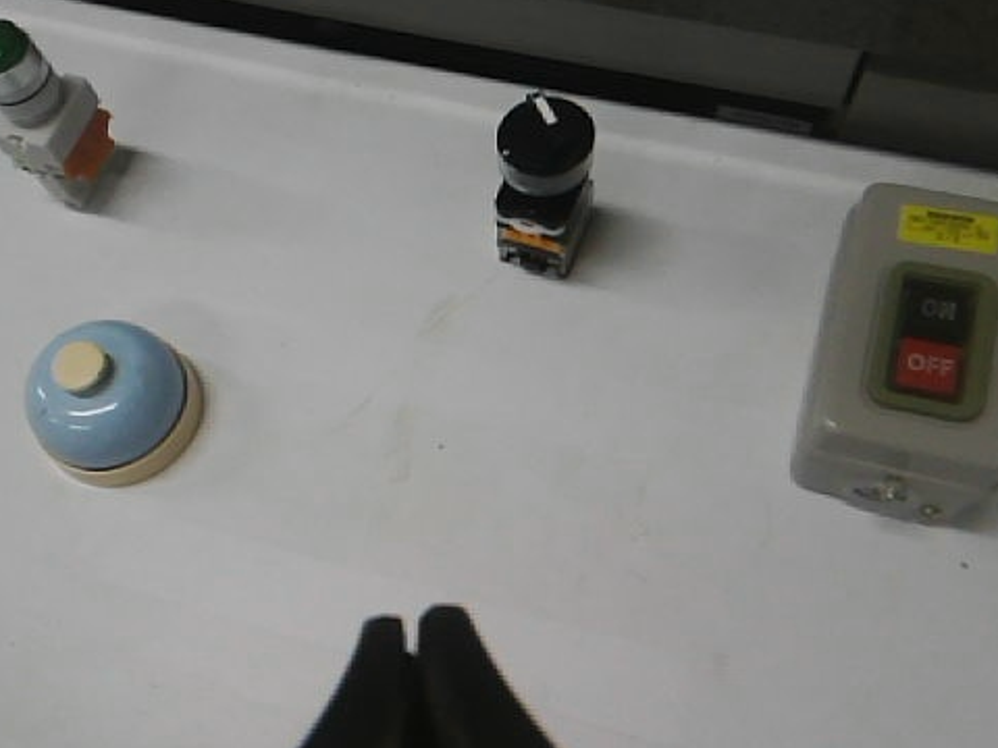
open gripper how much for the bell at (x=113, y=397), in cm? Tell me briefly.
The estimated width of the bell at (x=113, y=397) is 6.2 centimetres.
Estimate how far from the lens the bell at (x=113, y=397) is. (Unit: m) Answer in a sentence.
Relative to the camera, the bell at (x=113, y=397) sits at a depth of 0.369 metres.
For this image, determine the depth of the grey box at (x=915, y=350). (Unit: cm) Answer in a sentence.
The range from the camera to the grey box at (x=915, y=350) is 32.2 centimetres.
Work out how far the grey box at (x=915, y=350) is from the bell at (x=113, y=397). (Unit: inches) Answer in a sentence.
The actual distance between the grey box at (x=915, y=350) and the bell at (x=113, y=397) is close to 10.6 inches.
